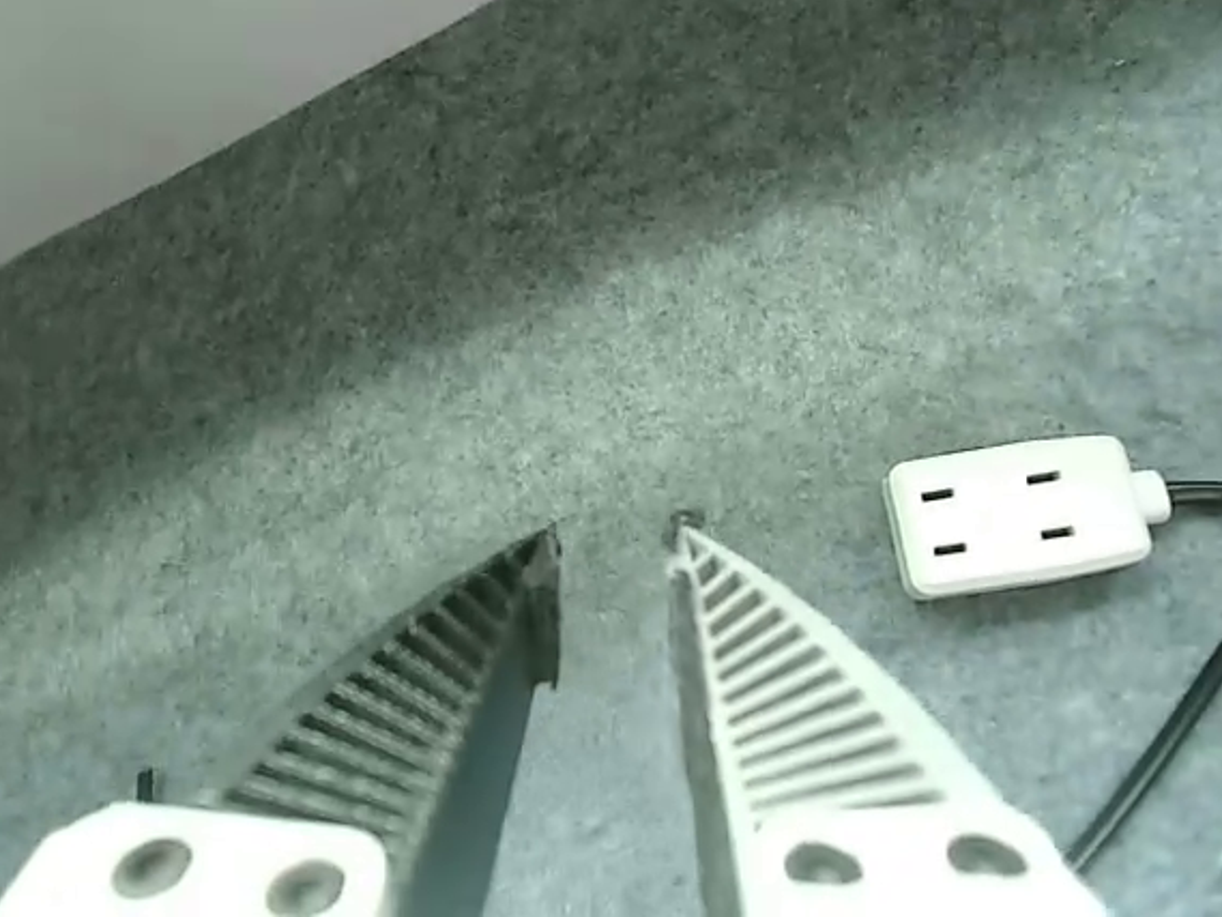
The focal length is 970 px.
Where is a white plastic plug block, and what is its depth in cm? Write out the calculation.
Position in the image: (1023, 514)
Edge pixels: (893, 535), (1167, 490)
Apparent size = √((1167 - 893)² + (535 - 490)²) = 278 px
Physical size ≈ 5.7 cm
Distance = focal length × physical size / apparent size = 970 × 5.7 / 278 = 19.9 cm
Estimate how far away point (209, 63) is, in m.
0.29
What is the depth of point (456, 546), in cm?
26.3
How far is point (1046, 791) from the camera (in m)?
0.21
